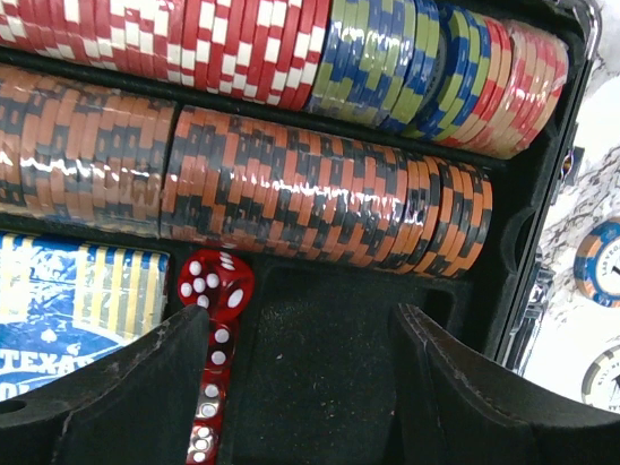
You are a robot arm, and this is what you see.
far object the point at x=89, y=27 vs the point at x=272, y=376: point at x=272, y=376
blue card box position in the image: x=33, y=316
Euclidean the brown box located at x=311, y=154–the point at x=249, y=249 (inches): Brown box not found.
